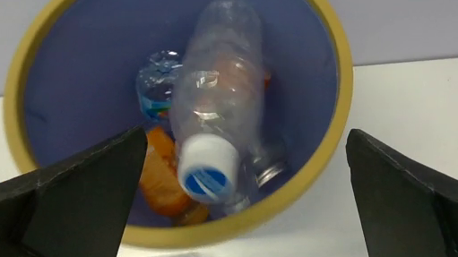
Pushing it away from the image centre, which direction does the bottle at (157, 76) go: right or left? -> Left.
If the bottle at (157, 76) slid straight away from the gripper, which way would it move across this image, right or left? -> Left.
